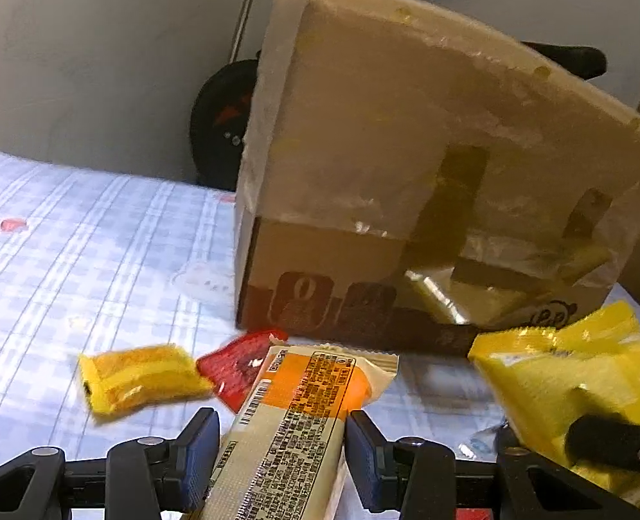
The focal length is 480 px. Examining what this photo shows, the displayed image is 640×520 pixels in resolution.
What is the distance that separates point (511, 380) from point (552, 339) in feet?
0.098

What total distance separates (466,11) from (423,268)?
1.221 m

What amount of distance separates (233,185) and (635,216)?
47.37 inches

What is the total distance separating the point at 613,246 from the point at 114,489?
358 millimetres

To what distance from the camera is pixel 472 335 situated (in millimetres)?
341

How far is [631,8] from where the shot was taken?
3.168 ft

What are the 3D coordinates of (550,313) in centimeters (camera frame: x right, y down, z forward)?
(17.7, 3.8, 33.7)

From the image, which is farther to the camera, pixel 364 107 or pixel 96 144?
pixel 96 144

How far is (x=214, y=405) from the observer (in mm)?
248

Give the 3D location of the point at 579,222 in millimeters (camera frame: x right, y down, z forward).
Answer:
(180, -29, 297)

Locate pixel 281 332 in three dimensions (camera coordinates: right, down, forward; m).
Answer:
(-0.025, 0.047, 0.308)

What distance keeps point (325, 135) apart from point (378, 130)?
0.028m

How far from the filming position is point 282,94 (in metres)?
0.233

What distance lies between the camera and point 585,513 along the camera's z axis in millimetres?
63

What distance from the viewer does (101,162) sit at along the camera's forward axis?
1245mm

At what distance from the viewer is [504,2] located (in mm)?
1145

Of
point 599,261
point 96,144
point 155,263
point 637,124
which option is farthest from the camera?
point 96,144

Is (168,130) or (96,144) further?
(168,130)

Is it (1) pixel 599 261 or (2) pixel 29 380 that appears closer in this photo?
(2) pixel 29 380

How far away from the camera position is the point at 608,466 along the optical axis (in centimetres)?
15.9

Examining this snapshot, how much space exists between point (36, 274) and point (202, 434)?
256mm

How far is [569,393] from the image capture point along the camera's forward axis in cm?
18.5

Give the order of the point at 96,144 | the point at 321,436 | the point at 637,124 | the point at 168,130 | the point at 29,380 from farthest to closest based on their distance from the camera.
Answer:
the point at 168,130, the point at 96,144, the point at 637,124, the point at 29,380, the point at 321,436
